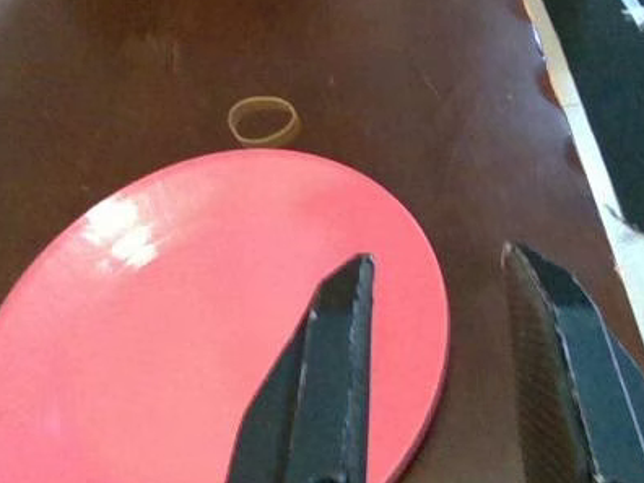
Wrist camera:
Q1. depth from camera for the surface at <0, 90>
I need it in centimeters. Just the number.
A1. 47.5

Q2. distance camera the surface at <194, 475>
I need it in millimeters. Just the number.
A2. 277

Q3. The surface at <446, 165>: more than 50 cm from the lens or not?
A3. no

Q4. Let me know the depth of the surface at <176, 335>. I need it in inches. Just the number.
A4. 12.7

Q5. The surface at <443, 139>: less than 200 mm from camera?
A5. no

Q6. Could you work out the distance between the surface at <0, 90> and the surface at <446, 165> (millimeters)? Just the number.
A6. 321

